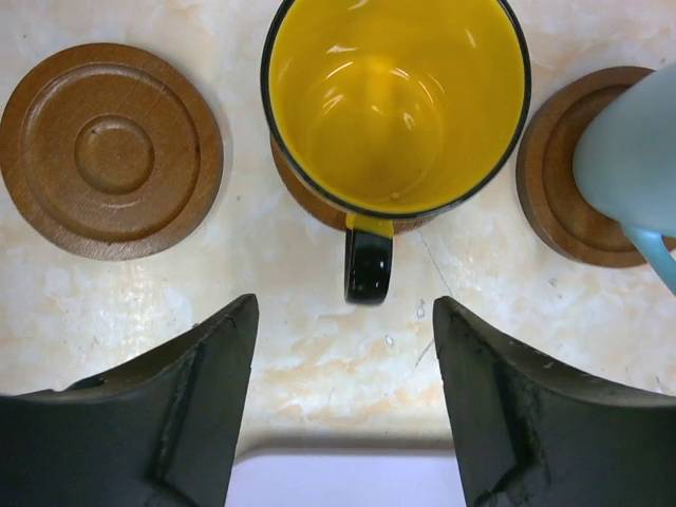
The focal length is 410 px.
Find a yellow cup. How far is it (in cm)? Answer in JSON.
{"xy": [395, 99], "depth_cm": 20.4}
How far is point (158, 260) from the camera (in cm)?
22.4
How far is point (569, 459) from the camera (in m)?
0.059
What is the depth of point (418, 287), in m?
0.233
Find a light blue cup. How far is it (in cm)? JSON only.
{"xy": [625, 152], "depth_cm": 17.6}
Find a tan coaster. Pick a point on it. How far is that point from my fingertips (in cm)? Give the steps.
Where the fingertips would meet: pixel (346, 307), depth ≈ 14.9 cm
Tan coaster: pixel (111, 147), depth ≈ 21.3 cm
Ahead = object depth - fingertip depth = 21.3 - 14.9 = 6.4 cm
Right of the fingertips ≈ -12.2 cm
Down from the fingertips ≈ -7.5 cm
Straight-line distance = √(ahead² + right² + down²) = √(6.4² + (-12.2)² + (-7.5)²) = 15.7 cm
